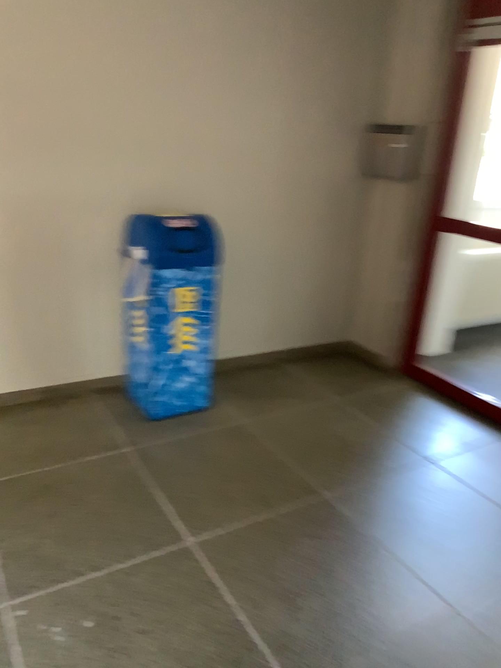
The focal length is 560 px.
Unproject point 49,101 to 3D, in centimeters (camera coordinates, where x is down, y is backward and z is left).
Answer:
(-109, -271, 97)

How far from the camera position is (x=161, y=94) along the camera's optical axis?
297 centimetres

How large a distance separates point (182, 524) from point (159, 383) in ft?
2.97

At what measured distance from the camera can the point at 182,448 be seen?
9.22ft

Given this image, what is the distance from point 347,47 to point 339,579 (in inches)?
122

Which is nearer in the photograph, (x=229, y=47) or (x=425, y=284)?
(x=229, y=47)

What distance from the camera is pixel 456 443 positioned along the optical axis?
3.05 metres

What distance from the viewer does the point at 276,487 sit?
255 centimetres

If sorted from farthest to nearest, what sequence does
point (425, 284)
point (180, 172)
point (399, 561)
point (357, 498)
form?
point (425, 284), point (180, 172), point (357, 498), point (399, 561)

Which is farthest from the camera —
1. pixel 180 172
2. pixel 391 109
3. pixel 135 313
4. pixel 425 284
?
pixel 425 284

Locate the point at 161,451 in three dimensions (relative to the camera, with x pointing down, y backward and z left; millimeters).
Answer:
(618, -2771, 435)

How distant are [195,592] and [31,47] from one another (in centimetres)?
248

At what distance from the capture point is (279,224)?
3.56 metres

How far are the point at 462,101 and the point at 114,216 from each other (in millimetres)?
2203

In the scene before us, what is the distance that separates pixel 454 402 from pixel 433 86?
6.35ft

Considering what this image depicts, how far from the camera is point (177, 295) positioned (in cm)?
283

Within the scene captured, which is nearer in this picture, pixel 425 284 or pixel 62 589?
pixel 62 589

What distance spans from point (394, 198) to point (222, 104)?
1.32 m

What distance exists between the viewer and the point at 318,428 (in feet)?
10.2

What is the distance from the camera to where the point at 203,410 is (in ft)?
10.4

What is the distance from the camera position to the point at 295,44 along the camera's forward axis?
11.2ft

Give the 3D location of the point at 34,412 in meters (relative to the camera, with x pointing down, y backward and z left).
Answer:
(0.46, -3.02, 1.16)
